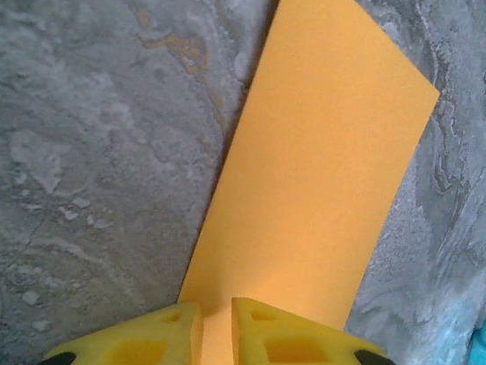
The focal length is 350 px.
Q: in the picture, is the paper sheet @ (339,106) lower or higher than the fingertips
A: higher
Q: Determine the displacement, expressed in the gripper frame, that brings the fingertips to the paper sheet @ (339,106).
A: right 0.037 m, then up 0.049 m, then forward 0.033 m
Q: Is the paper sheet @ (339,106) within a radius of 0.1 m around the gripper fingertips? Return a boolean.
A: true
